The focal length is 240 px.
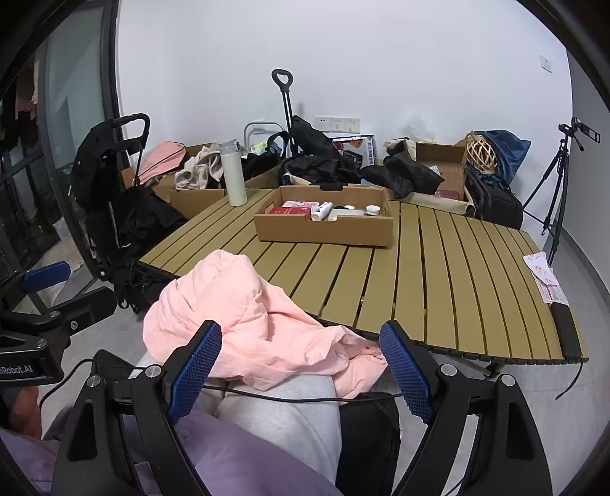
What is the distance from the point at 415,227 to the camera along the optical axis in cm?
58.0

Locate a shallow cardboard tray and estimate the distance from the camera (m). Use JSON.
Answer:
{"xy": [324, 233], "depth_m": 0.523}

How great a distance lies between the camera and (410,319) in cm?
34.7

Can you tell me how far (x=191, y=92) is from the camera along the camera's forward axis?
1.24m

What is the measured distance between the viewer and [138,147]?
839mm

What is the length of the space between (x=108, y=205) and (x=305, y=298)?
1.01 m

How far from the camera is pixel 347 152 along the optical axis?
110.2cm

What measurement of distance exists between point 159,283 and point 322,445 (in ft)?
2.92

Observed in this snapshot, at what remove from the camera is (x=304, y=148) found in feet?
3.40

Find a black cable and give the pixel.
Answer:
(286,400)

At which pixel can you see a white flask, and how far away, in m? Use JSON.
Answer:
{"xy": [233, 174], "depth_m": 0.698}

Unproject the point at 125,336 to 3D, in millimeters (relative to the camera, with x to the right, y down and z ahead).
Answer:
(-879, 393, 880)

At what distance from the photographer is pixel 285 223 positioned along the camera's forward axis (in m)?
0.52

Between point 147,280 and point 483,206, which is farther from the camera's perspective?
point 147,280

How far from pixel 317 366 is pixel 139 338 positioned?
1.02 metres

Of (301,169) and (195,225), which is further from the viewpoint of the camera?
(301,169)

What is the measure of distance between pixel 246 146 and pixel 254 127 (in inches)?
5.38

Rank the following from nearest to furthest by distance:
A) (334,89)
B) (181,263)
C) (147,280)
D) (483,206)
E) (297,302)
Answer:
1. (297,302)
2. (181,263)
3. (483,206)
4. (147,280)
5. (334,89)

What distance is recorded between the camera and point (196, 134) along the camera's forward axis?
1.43 meters

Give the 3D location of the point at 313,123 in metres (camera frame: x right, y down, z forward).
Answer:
(0.071, -0.759, 1.166)
